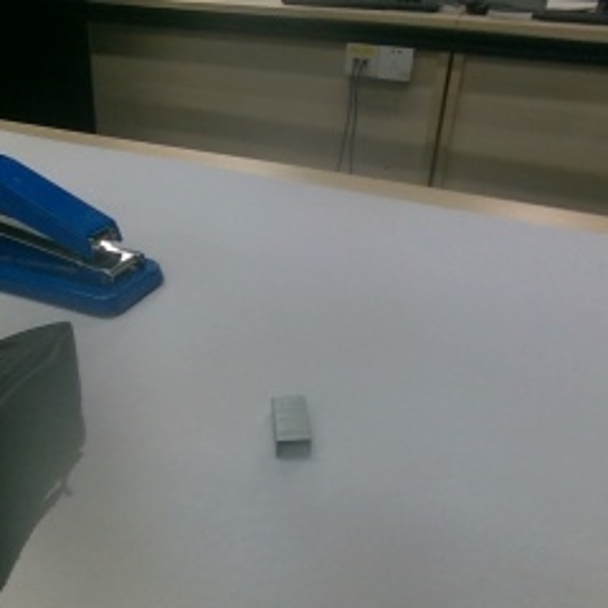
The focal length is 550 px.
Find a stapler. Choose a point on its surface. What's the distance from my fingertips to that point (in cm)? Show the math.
Where the fingertips would meet: pixel (339, 335), depth ~ 11.2 cm
Stapler: pixel (29, 244), depth ~ 28.7 cm
Forward = object depth - fingertip depth = 28.7 - 11.2 = 17.5 cm
Right of the fingertips ~ -14.8 cm
Down from the fingertips ~ -3.7 cm
Distance = sqrt(forward**2 + right**2 + down**2) = sqrt(17.5**2 + (-14.8)**2 + (-3.7)**2) = 23.2 cm
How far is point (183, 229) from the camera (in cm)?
36.2
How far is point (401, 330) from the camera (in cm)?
26.7
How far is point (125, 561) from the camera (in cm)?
16.0
